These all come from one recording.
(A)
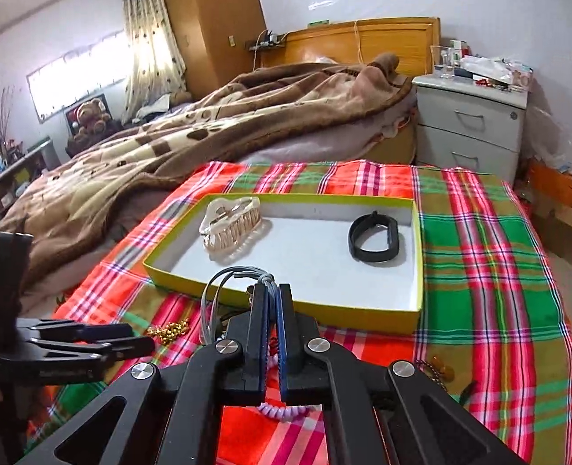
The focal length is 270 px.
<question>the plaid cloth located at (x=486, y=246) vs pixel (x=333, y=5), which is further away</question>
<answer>Pixel (x=333, y=5)</answer>
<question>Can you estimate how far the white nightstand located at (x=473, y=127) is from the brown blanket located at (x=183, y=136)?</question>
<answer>Approximately 98.2 centimeters</answer>
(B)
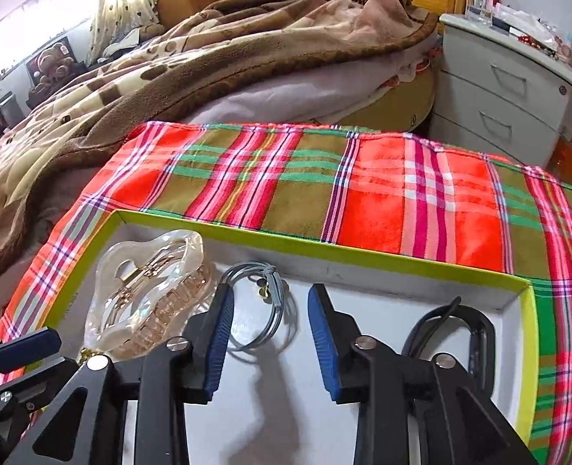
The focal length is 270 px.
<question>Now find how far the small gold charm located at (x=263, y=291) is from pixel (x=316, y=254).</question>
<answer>Approximately 3.9 centimeters</answer>
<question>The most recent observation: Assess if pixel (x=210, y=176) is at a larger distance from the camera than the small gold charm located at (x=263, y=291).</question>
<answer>Yes</answer>
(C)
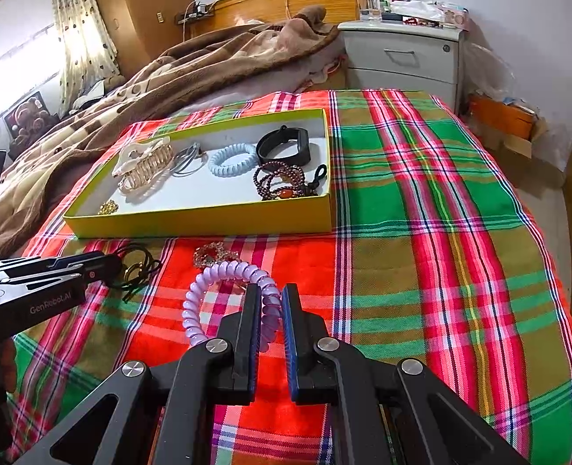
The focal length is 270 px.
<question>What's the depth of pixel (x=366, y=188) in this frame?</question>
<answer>Approximately 21.8 centimeters</answer>
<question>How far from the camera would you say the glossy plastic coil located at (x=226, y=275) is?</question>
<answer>Approximately 13.9 centimeters</answer>
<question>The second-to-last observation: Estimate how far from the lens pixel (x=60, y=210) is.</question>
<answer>Approximately 32.5 centimeters</answer>
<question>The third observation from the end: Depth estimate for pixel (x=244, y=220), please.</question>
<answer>Approximately 31.8 centimeters</answer>
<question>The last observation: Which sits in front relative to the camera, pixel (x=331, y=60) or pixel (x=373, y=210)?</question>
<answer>Pixel (x=373, y=210)</answer>
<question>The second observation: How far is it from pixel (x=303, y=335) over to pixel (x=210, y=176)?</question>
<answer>Approximately 15.6 centimeters</answer>
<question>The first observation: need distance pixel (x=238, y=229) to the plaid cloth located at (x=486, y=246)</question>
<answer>Approximately 28.9 centimeters</answer>
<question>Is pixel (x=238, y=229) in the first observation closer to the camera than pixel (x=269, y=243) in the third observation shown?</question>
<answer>No</answer>
